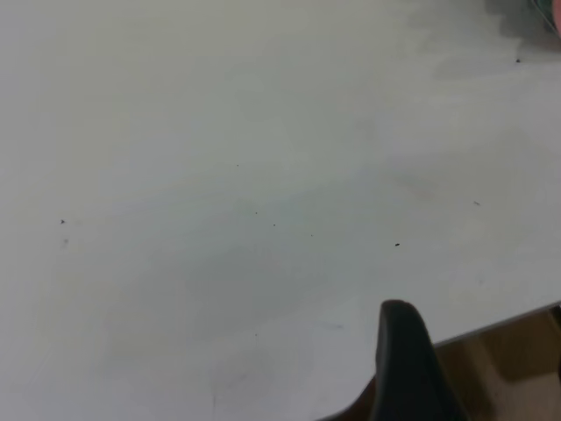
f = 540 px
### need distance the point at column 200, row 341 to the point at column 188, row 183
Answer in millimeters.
147 mm

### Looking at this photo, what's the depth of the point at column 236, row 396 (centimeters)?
41 cm

